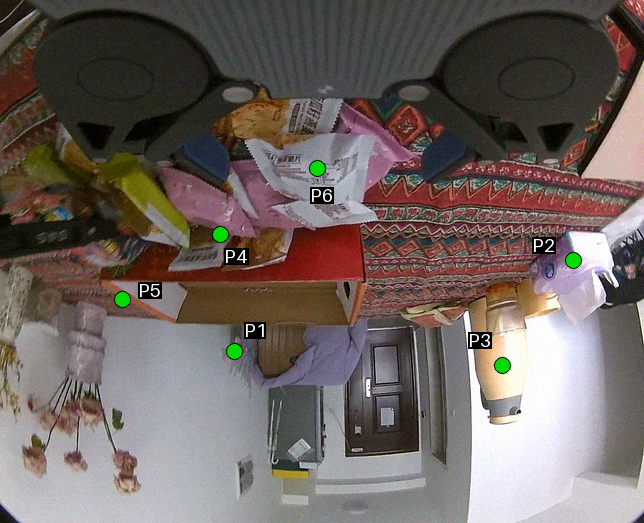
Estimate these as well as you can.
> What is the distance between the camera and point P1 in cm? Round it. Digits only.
213
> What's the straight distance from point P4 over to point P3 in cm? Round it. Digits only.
63
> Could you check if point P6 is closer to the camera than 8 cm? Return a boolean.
False
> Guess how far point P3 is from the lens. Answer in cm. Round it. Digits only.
56
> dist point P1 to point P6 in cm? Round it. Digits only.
221
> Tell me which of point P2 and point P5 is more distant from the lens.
point P5
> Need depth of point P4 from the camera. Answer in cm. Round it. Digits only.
28
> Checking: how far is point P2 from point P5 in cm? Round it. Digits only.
92
